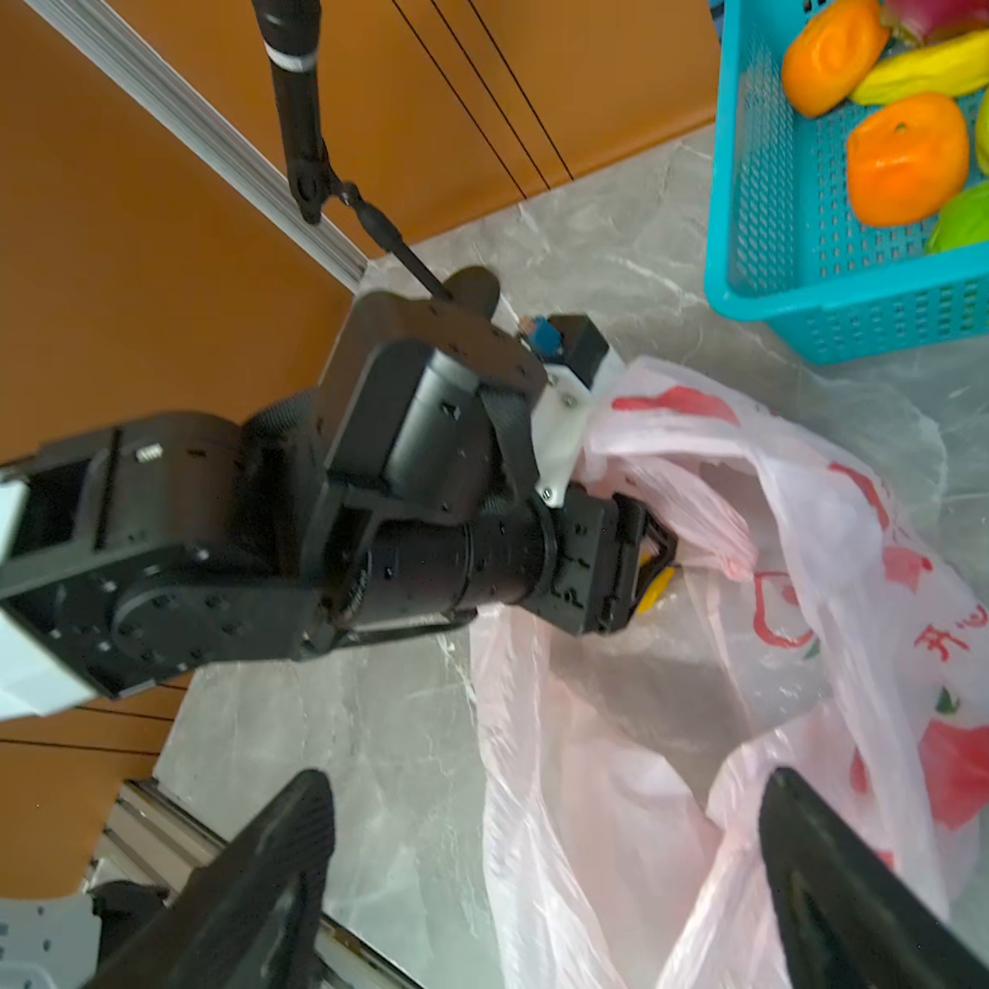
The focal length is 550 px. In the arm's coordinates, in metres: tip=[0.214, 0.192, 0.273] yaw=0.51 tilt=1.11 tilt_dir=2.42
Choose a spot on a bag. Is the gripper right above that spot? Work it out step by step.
Bag: at (763, 671)
Where the gripper would land: (823, 818)
Gap right in the picture ~ -0.014 m
Gap up in the picture ~ 0.070 m
Picture right, in the arm's axes = (cos(yaw), sin(yaw)) = (cos(0.51), sin(0.51)) = (0.873, 0.488)
Picture up, in the arm's axes = (-sin(yaw), cos(yaw)) = (-0.488, 0.873)
Move = gap right * picture right + gap up * picture up = -0.014 * (0.873, 0.488) + 0.070 * (-0.488, 0.873) = (-0.046, 0.054) m
New position = tip + move = (0.214, 0.192) + (-0.046, 0.054) = (0.168, 0.246) m
Distance to move = sqrt((-0.046)**2 + 0.054**2) = 0.071 m
Lined up (within 0.02 m)? 0.071 >= 0.02, so no
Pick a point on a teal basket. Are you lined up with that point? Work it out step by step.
Teal basket: at (840, 283)
Where the gripper would land: (823, 818)
Gap right in the picture ~ 0.082 m
Gap up in the picture ~ 0.220 m
Picture right, in the arm's axes = (cos(yaw), sin(yaw)) = (cos(0.51), sin(0.51)) = (0.873, 0.488)
Picture up, in the arm's axes = (-sin(yaw), cos(yaw)) = (-0.488, 0.873)
Move = gap right * picture right + gap up * picture up = 0.082 * (0.873, 0.488) + 0.220 * (-0.488, 0.873) = (-0.036, 0.232) m
New position = tip + move = (0.214, 0.192) + (-0.036, 0.232) = (0.178, 0.424) m
Distance to move = sqrt((-0.036)**2 + 0.232**2) = 0.235 m
Lined up (within 0.02 m)? 0.235 >= 0.02, so no
